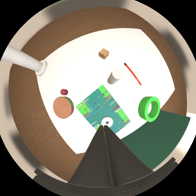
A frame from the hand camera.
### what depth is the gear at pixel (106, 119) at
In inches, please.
Estimated at 8.2 inches.

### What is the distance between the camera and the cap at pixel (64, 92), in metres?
Close to 0.220 metres.

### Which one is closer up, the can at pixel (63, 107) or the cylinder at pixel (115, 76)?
Going with the cylinder.

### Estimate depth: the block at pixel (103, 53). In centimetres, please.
That's 20.9 centimetres.

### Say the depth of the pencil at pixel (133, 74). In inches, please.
Its depth is about 9.2 inches.

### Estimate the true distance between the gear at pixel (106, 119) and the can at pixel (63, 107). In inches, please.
I'd say 6.2 inches.

